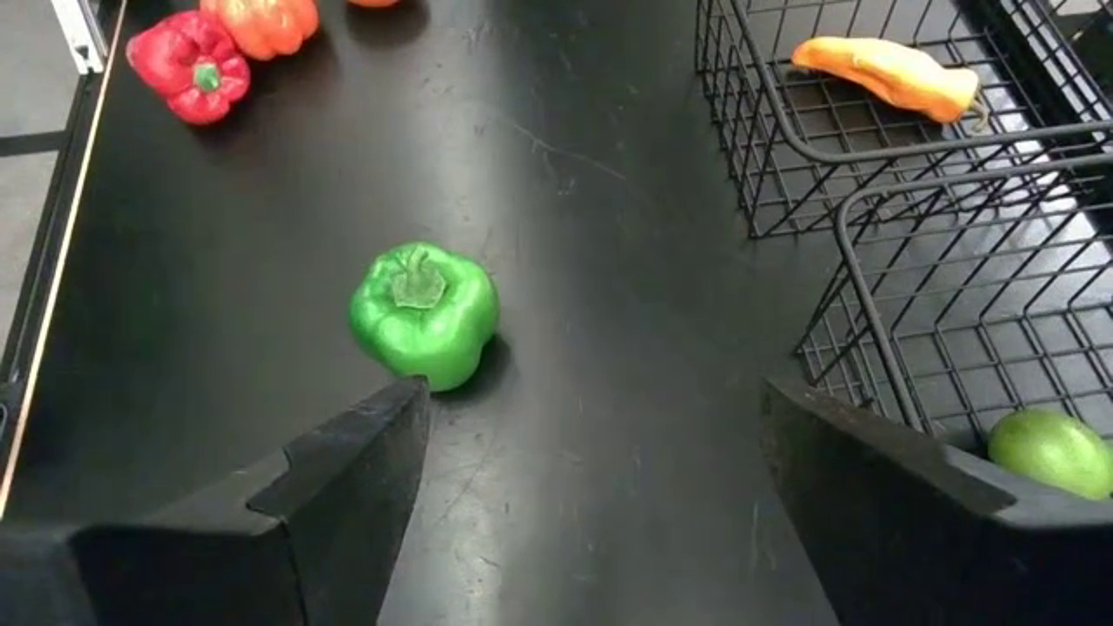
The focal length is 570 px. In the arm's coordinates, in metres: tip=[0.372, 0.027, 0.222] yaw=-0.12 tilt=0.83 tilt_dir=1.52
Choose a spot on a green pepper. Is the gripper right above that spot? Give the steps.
Green pepper: pixel (423, 313)
Going straight down, the gripper lands at: (604, 529)
Error right in the image: about -0.087 m
Error up in the image: about 0.093 m
Image right, in the arm's axes = (cos(yaw), sin(yaw)) = (cos(-0.12), sin(-0.12)) = (0.993, -0.120)
Image up, in the arm's axes = (-sin(yaw), cos(yaw)) = (0.120, 0.993)
Move = error right * image right + error up * image up = -0.087 * (0.993, -0.120) + 0.093 * (0.120, 0.993) = (-0.075, 0.103) m
Goal = tip + move = (0.372, 0.027) + (-0.075, 0.103) = (0.297, 0.130) m
Distance to move = sqrt((-0.075)^2 + 0.103^2) = 0.127 m
Lined up (within 0.02 m)? 0.127 >= 0.02, so no
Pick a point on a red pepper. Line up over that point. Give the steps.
Red pepper: pixel (186, 61)
Going straight down, the gripper lands at: (604, 529)
Error right in the image: about -0.284 m
Error up in the image: about 0.304 m
Image right, in the arm's axes = (cos(yaw), sin(yaw)) = (cos(-0.12), sin(-0.12)) = (0.993, -0.120)
Image up, in the arm's axes = (-sin(yaw), cos(yaw)) = (0.120, 0.993)
Move = error right * image right + error up * image up = -0.284 * (0.993, -0.120) + 0.304 * (0.120, 0.993) = (-0.246, 0.336) m
Goal = tip + move = (0.372, 0.027) + (-0.246, 0.336) = (0.126, 0.363) m
Distance to move = sqrt((-0.246)^2 + 0.336^2) = 0.416 m
Lined up before moving (within 0.02 m)? 0.416 >= 0.02, so no
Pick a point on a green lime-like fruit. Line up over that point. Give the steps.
Green lime-like fruit: pixel (1046, 446)
Going straight down, the gripper lands at: (604, 529)
Error right in the image: about 0.219 m
Error up in the image: about 0.033 m
Image right, in the arm's axes = (cos(yaw), sin(yaw)) = (cos(-0.12), sin(-0.12)) = (0.993, -0.120)
Image up, in the arm's axes = (-sin(yaw), cos(yaw)) = (0.120, 0.993)
Move = error right * image right + error up * image up = 0.219 * (0.993, -0.120) + 0.033 * (0.120, 0.993) = (0.221, 0.006) m
Goal = tip + move = (0.372, 0.027) + (0.221, 0.006) = (0.593, 0.033) m
Distance to move = sqrt(0.221^2 + 0.006^2) = 0.221 m
Lined up before moving (within 0.02 m)? 0.221 >= 0.02, so no
